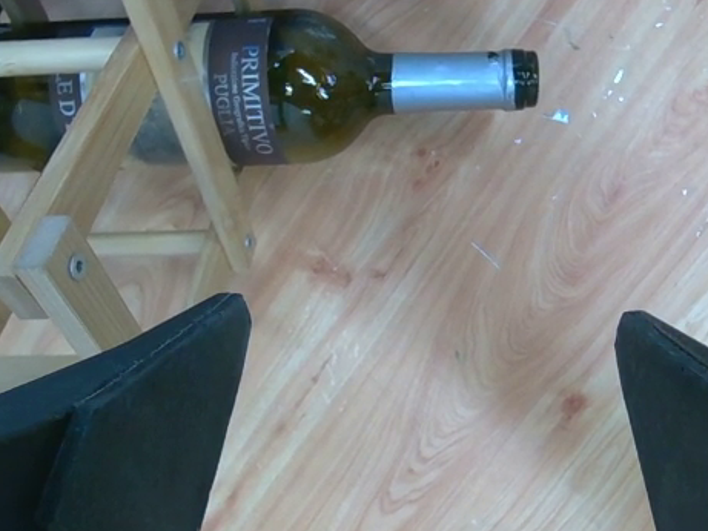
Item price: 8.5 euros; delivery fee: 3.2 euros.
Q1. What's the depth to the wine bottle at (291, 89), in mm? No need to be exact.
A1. 296

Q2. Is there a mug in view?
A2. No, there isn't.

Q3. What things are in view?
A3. There is a wine bottle, a wooden rack, two dark gripper fingers and a wood-look surface with small bits of debris.

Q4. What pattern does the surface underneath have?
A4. It has a light pinkish-brown wood-grain pattern with a few darker knots.

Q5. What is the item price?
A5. The item price is 8.5 euros.

